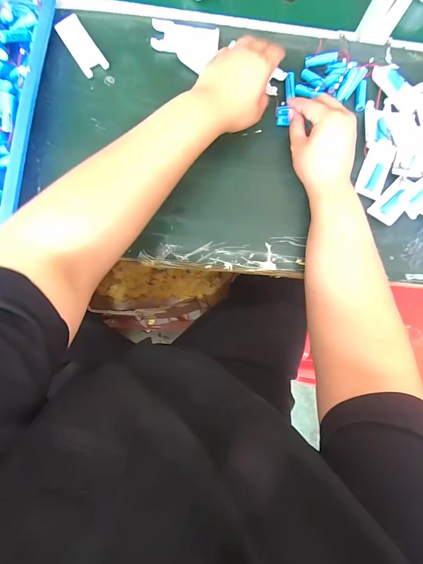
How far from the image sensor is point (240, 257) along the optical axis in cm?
40.0

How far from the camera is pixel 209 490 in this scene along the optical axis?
206mm

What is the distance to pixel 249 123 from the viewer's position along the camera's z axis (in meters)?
0.370

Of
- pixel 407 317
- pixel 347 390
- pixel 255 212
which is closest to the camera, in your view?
pixel 347 390

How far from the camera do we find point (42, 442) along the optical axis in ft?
0.575

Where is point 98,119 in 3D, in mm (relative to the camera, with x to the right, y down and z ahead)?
(-174, -250, 427)

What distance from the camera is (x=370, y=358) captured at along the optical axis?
314 mm

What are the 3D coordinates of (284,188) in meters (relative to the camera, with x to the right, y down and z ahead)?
(0.111, -0.141, 0.422)

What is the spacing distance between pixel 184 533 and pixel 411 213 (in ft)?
1.534

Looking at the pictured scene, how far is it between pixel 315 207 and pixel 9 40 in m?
0.500

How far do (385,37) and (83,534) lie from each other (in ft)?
2.362

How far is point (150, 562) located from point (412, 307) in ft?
2.602

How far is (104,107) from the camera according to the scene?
432mm

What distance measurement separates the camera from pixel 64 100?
422 mm

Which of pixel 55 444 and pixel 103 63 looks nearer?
pixel 55 444

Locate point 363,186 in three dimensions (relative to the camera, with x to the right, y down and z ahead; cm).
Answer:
(23.2, -14.7, 42.7)

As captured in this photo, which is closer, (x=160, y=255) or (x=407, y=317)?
(x=160, y=255)

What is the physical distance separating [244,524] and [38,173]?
0.468 m

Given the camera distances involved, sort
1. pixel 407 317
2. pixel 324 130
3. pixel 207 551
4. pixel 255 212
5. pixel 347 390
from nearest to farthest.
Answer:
pixel 207 551 → pixel 347 390 → pixel 324 130 → pixel 255 212 → pixel 407 317

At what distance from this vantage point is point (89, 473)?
0.584 ft

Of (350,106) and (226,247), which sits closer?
(226,247)

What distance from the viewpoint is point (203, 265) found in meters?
0.392

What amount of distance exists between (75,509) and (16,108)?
1.513 feet
